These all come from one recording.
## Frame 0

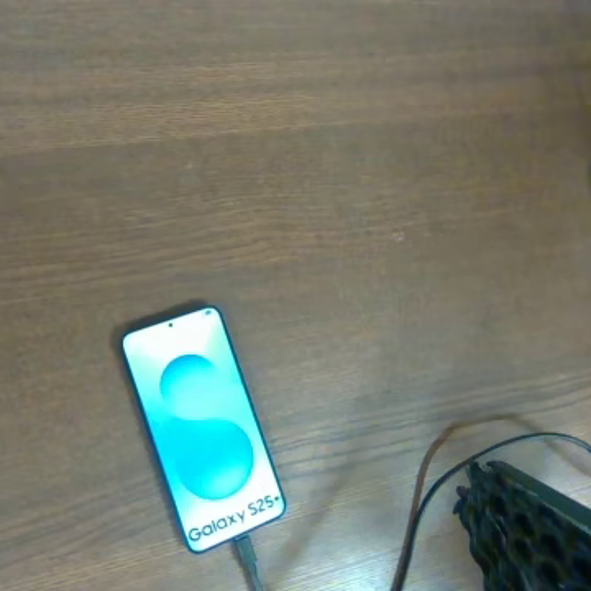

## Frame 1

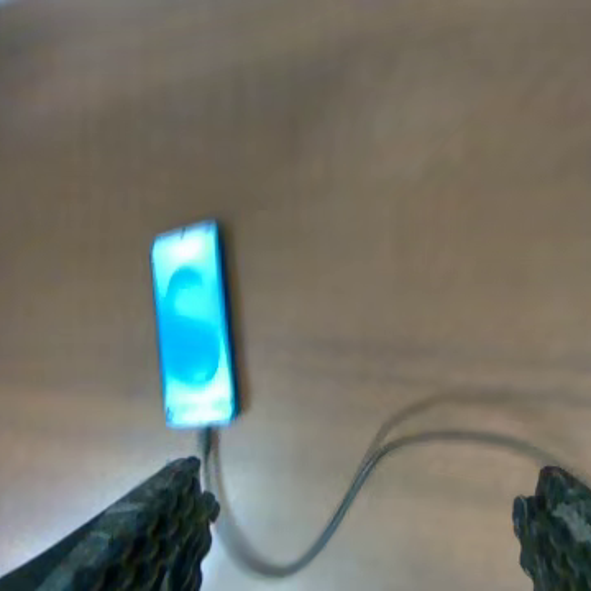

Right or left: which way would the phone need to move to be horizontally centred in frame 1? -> right
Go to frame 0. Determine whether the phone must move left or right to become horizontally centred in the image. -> right
